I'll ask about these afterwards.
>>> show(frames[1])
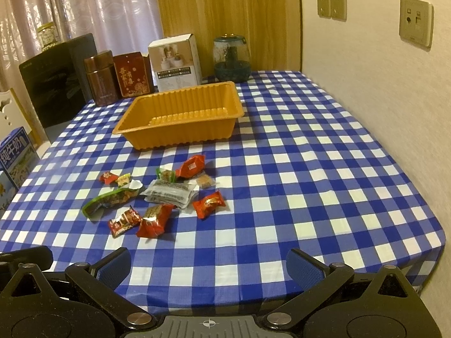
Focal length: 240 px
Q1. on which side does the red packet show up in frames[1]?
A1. Left

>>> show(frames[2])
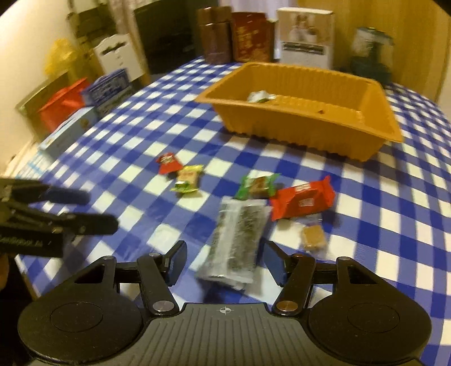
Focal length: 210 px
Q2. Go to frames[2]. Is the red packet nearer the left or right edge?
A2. Right

